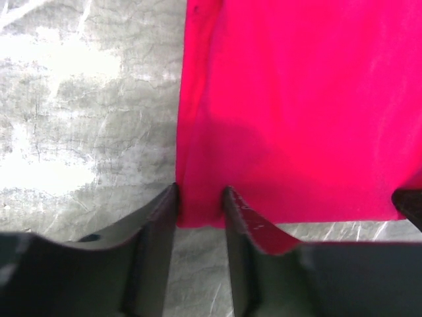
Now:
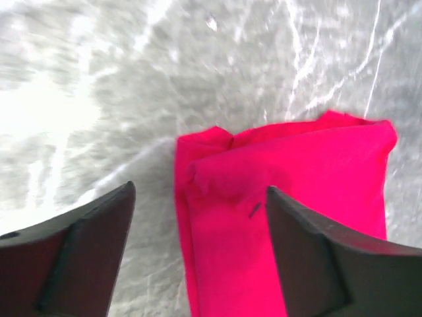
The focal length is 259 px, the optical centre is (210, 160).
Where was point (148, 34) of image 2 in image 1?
out of view
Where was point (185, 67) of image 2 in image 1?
out of view
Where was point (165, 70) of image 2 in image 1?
out of view
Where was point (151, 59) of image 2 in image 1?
out of view
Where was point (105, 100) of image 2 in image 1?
out of view
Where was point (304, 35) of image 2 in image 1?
out of view
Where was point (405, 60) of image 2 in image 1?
out of view
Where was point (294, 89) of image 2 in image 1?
out of view
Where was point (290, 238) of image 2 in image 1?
on the gripper
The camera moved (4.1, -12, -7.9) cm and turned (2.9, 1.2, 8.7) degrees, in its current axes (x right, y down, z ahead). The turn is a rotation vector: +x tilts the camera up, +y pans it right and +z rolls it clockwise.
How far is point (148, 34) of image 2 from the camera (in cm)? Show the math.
Match in image 1: out of view, so can't triangulate
Depth by eye ≈ 21.4 cm
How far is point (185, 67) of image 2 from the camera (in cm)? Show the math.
Match in image 1: out of view, so can't triangulate
Depth by eye ≈ 22.7 cm
